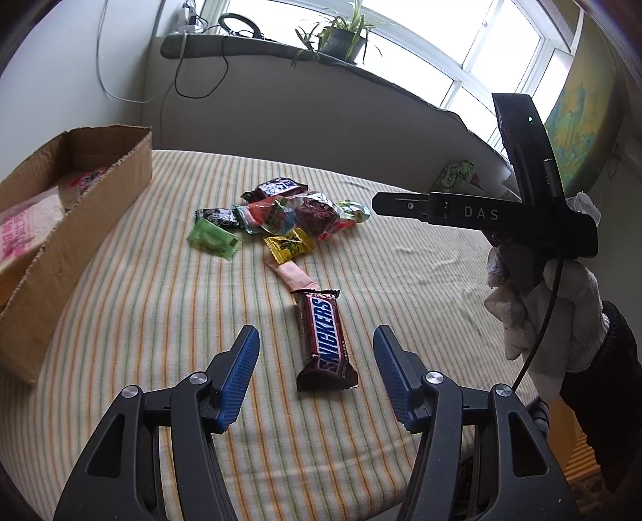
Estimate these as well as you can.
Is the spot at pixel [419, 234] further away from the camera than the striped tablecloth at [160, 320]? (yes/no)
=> yes
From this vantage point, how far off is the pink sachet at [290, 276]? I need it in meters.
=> roughly 0.202 m
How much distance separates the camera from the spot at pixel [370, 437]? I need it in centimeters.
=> roughly 13.3 cm
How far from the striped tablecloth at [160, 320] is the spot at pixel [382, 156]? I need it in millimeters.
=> roughly 827 mm
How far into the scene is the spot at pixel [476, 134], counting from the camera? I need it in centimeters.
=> roughly 73.8 cm
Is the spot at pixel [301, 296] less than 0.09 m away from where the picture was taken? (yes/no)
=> no
